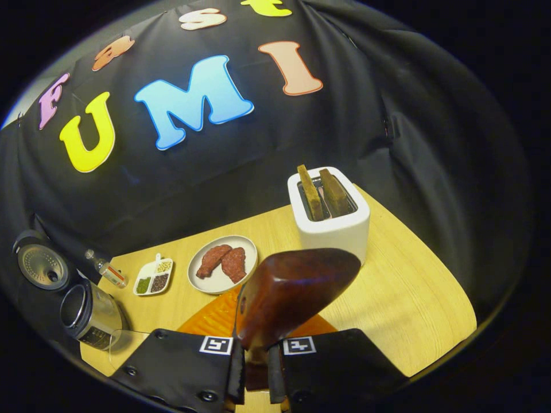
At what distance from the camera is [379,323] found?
0.218 m

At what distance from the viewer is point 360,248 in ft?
0.961

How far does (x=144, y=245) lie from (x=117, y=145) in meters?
0.520

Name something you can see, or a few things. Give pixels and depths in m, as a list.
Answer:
- wooden spoon [290,292]: 0.048 m
- holder [329,214]: 0.287 m

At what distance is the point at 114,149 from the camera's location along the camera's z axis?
0.453 metres

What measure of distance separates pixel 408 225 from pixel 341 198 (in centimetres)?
68.0

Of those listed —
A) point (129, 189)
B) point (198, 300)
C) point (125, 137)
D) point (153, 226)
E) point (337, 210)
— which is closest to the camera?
point (337, 210)

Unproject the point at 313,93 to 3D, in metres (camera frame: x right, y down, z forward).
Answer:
(0.158, -0.486, 0.565)

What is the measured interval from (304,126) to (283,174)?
0.227 metres

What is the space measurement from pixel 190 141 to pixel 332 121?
0.543 m

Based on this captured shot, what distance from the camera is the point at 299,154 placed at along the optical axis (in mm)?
673

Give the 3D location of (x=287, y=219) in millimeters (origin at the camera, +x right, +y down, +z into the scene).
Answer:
(40, 46, 580)

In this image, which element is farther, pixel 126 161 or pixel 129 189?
pixel 129 189

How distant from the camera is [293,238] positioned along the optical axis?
49.6 centimetres

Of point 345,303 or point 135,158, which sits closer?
point 345,303

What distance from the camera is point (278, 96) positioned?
54.4 cm

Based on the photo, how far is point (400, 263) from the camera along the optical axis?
31.3cm

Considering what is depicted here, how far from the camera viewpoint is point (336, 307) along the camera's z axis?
0.282 m
